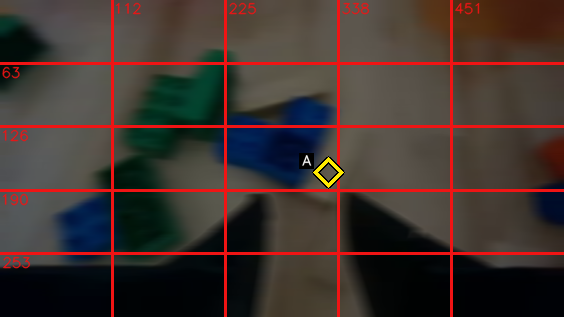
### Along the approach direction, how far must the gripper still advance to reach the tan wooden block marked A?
0.084 meters

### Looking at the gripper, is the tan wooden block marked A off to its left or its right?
Right

